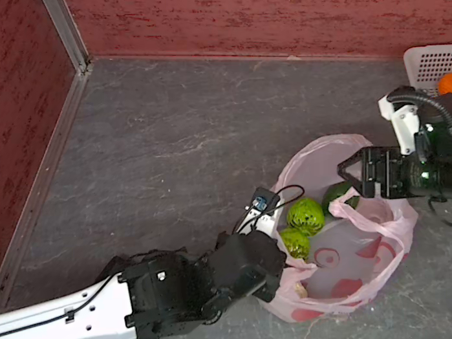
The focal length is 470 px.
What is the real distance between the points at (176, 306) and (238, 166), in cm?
54.8
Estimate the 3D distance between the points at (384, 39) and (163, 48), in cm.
58.6
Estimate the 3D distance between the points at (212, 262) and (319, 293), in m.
0.370
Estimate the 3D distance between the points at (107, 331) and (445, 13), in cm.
100.7
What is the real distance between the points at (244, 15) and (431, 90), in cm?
50.3
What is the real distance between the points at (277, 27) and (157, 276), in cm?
79.2
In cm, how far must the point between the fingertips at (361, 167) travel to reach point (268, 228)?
16.7
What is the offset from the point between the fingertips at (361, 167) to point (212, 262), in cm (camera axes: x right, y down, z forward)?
-19.7, 8.7, -16.1
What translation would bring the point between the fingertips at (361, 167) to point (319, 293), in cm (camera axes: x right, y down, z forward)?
-5.3, 24.5, 14.1
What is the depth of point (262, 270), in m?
0.520
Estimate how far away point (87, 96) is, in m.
1.161
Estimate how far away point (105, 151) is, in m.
1.055
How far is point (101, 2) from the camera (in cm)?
113.6
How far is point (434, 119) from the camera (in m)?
0.508
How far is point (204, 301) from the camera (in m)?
0.524
